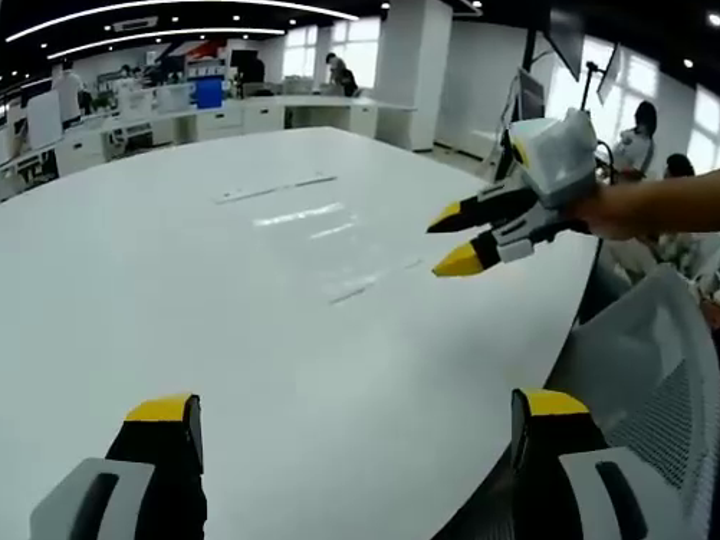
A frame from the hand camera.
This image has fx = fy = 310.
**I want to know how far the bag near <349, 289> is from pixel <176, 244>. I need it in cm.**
about 27.4 cm

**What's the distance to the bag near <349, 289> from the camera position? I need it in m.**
about 0.370 m

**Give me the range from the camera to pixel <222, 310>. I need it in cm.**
about 30.9 cm

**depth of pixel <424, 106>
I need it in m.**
about 4.374 m

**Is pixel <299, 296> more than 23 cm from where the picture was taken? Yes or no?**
yes

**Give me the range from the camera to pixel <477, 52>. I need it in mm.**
about 3953 mm

